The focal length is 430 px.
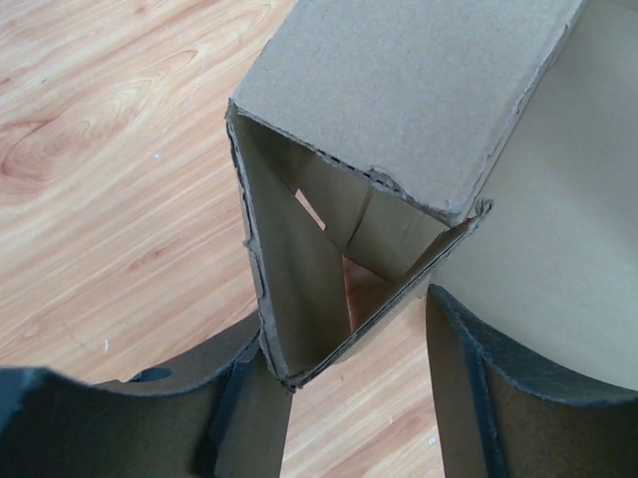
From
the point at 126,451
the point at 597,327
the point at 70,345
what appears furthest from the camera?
the point at 70,345

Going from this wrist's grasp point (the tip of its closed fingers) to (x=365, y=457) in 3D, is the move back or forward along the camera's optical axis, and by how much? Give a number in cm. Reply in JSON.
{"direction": "forward", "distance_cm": 10.2}

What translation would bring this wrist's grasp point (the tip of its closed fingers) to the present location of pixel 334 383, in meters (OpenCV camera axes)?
(-0.006, 0.069, 0.112)

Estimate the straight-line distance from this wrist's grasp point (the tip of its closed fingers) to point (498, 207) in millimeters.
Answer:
161

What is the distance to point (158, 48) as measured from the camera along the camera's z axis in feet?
1.044

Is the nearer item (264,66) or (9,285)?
(264,66)

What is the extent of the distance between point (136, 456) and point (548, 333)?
0.848ft

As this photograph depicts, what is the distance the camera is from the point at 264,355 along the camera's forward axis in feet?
0.317

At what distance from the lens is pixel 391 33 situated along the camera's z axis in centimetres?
11.0

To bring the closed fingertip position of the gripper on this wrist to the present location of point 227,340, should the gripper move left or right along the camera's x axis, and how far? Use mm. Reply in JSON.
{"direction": "left", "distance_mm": 35}

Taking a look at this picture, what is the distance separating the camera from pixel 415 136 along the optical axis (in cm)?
9.8

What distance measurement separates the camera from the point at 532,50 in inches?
3.86

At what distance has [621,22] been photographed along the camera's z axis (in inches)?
11.29

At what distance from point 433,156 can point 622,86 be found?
0.897 feet

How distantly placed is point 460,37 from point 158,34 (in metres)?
0.279

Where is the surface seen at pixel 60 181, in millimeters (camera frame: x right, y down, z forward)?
(-170, -38, 305)

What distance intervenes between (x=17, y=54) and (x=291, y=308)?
322mm

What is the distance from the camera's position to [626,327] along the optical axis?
0.245m

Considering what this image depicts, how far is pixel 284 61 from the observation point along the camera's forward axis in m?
0.110

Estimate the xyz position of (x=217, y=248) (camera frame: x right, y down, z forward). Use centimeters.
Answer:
(-6.4, 0.6, 28.5)

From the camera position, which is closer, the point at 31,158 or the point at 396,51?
the point at 396,51

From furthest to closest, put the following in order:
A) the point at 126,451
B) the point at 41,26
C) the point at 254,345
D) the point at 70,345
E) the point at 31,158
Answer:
the point at 41,26
the point at 31,158
the point at 70,345
the point at 254,345
the point at 126,451

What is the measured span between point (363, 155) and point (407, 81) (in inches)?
0.93

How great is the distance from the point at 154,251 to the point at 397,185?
0.230 metres

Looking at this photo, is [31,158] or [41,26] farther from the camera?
[41,26]

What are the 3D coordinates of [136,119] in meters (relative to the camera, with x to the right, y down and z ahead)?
(-0.123, -0.082, 0.309)

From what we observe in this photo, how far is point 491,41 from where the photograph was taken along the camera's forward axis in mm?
101
